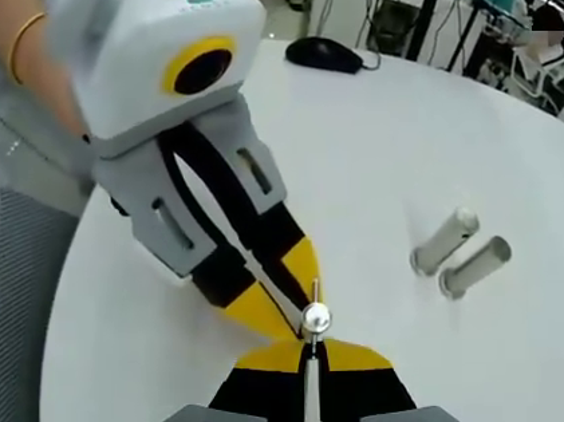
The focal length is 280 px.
### what is distance of the spot at (x=520, y=58) to the camera
Options: 449.1 centimetres | 125.1 centimetres | 191.5 centimetres | 293.3 centimetres
125.1 centimetres

### What's the 3D distance the spot at (x=385, y=34) to the spot at (x=188, y=379)?
Options: 2036.9 centimetres | 505.7 centimetres | 1014.9 centimetres | 252.0 centimetres
252.0 centimetres

### For the spot at (x=478, y=202) and the spot at (x=385, y=34), which is farther from the camera?
Options: the spot at (x=478, y=202) | the spot at (x=385, y=34)
the spot at (x=385, y=34)

### Is the spot at (x=142, y=186) less than 20 centimetres away from where the picture was taken?
Options: No | Yes
Yes

### Depth-wise, the spot at (x=223, y=342) or the spot at (x=283, y=62): which comes first?
Options: the spot at (x=283, y=62) | the spot at (x=223, y=342)
the spot at (x=223, y=342)

### How distant is the spot at (x=223, y=342) from the spot at (x=142, y=186)?
Options: 17.7 centimetres | 11.0 centimetres
11.0 centimetres

### What's the z-distance of the spot at (x=188, y=379) from the camera?
Options: 7.4 centimetres | 29.9 centimetres | 14.9 centimetres | 3.7 centimetres
14.9 centimetres

